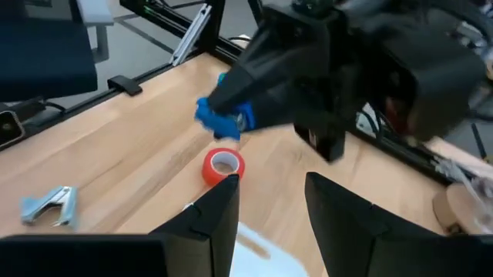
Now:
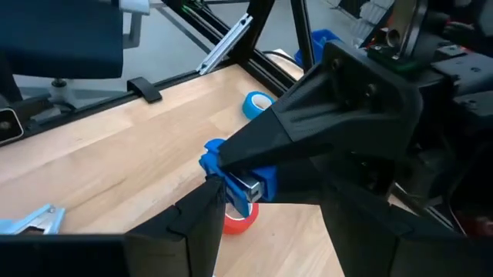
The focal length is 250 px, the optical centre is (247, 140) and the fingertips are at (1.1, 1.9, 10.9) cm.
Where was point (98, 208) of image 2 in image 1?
[105, 184]
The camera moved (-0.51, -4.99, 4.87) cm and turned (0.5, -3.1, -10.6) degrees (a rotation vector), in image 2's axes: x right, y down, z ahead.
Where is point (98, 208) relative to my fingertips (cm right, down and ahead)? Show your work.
In image 1: (105, 184)
Lens distortion: small
Corrected for the turn = (105, 184) rotated by (-0.5, 3.1, 10.6) degrees = (117, 160)
Disparity in y = 160 - 208 = -48 px
Pixels from centre = 160 - 140 = 20 px
Depth = (focal length * move down - pixels from centre * move ahead) / disparity = (250 * (-4.99) - 20 * 4.87) / (-48) = (-1247.5 - 97.4) / (-48) = -1344.9 / (-48) = 28.0 cm
Right of the camera ~ -16.8 cm
Down from the camera ~ 7.7 cm
Offset = (right, down, depth) - fingertips = (-16.8, 7.7, 28.0) - (1.1, 1.9, 10.9) = (-17.9, 5.8, 17.1) cm
Is that point where the fingertips would close? no
